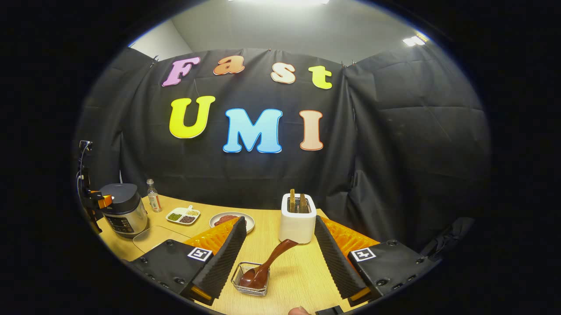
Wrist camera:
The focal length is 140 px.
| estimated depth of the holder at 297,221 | 40.9 cm |
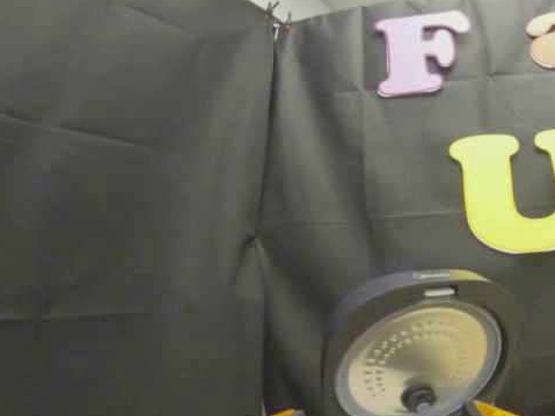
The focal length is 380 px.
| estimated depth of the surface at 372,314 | 33.7 cm |
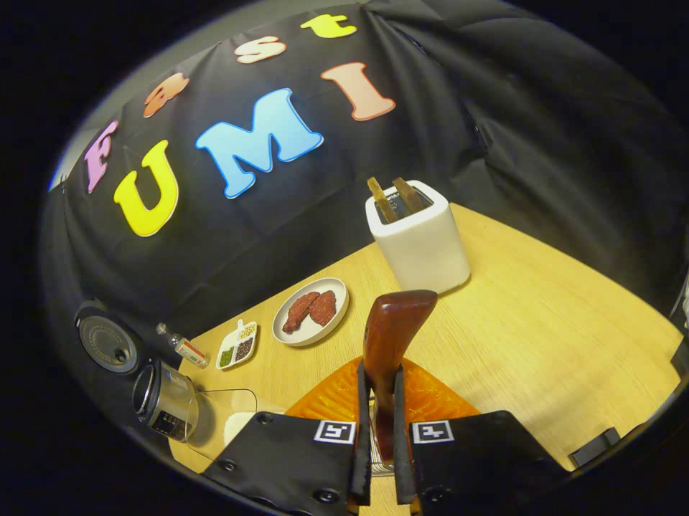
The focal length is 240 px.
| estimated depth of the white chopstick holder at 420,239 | 29.6 cm |
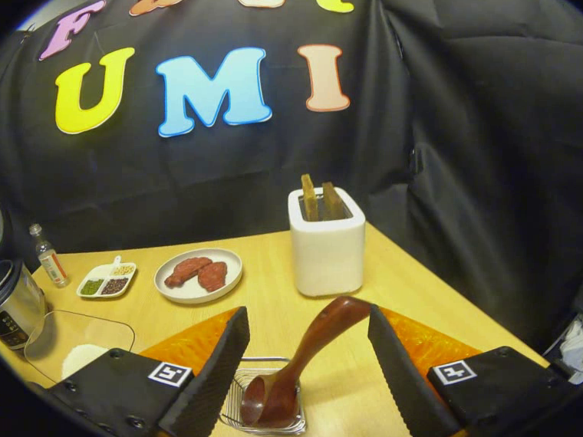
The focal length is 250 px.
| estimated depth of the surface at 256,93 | 68.8 cm |
